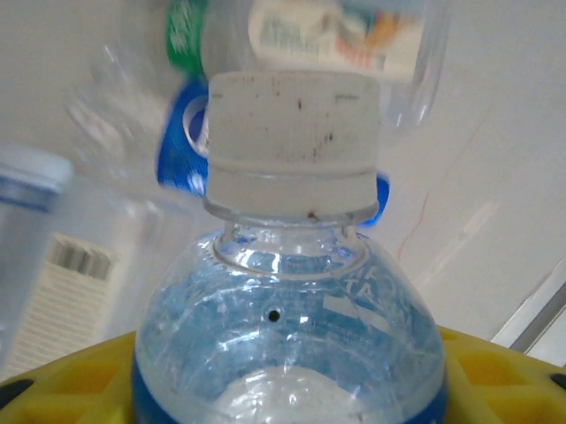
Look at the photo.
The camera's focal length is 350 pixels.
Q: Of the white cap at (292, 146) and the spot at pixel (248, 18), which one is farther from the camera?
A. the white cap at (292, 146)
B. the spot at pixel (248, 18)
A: B
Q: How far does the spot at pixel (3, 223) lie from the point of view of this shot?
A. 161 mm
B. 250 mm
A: A
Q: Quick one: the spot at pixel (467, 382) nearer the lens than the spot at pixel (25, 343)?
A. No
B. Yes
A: B
